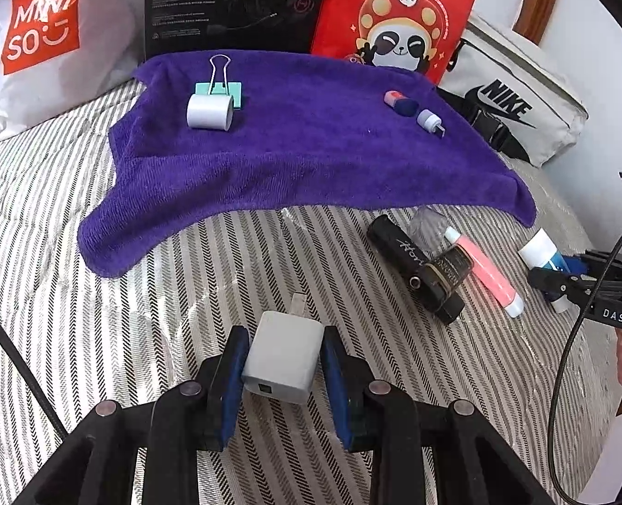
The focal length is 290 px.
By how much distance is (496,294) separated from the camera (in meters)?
0.179

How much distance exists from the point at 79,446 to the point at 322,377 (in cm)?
10.5

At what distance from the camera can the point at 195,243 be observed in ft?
0.487

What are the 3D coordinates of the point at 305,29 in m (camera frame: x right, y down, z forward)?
(0.001, -0.283, 0.278)

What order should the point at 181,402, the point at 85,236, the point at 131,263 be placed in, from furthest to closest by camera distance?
the point at 131,263 → the point at 85,236 → the point at 181,402

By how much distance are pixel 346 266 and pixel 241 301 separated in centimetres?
6.3

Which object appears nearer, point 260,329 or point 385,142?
point 260,329

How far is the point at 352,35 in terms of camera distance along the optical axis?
28.5 centimetres

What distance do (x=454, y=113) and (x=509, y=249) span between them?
18.3cm

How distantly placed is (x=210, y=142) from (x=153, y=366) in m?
0.159

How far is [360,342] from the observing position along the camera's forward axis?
13.9 cm

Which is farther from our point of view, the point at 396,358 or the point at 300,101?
the point at 300,101

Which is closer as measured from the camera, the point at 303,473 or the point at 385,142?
the point at 303,473

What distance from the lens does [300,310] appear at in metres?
0.133

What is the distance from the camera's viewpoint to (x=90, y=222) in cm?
10.9

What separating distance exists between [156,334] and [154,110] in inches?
5.98

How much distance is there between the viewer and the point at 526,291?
0.196m

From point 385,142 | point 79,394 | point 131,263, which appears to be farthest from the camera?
point 385,142

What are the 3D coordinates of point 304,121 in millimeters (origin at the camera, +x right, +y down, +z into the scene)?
(-4, -117, 236)

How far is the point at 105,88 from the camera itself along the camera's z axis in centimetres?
21.7

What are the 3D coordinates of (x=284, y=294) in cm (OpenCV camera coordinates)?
(-1.4, 2.1, 14.5)

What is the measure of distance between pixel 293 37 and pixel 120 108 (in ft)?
0.737

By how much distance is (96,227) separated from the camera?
110 millimetres
